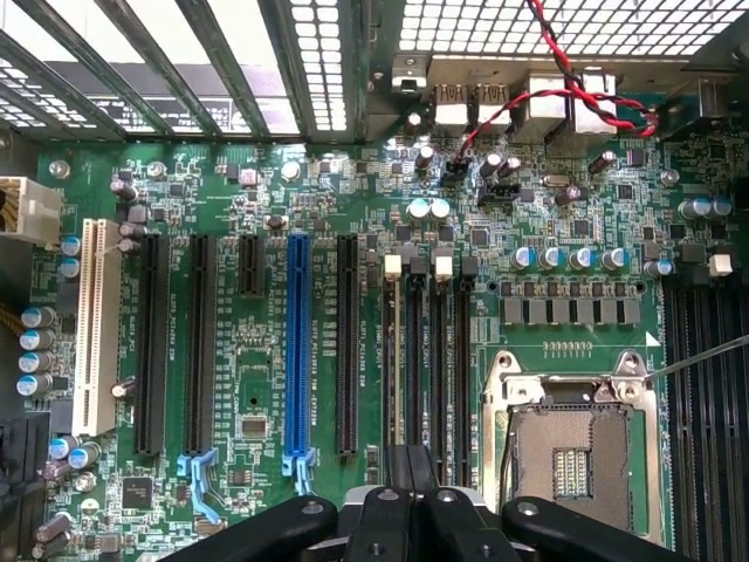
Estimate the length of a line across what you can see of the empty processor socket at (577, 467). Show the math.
True size ≈ 5.2 cm
Edges: (508, 467), (626, 467)
Size in pixels = 626 - 508 = 118 px
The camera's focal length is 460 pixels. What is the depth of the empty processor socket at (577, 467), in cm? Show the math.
Distance = focal length · true size / size in pixels = 460 · 5.2 / 118 = 20.3 cm
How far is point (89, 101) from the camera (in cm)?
16.8
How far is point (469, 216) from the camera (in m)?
0.204
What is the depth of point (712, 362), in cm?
19.9
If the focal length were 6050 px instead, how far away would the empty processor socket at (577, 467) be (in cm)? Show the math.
Distance = focal length · true size / size in pixels = 6050 · 5.2 / 118 = 266.6 cm
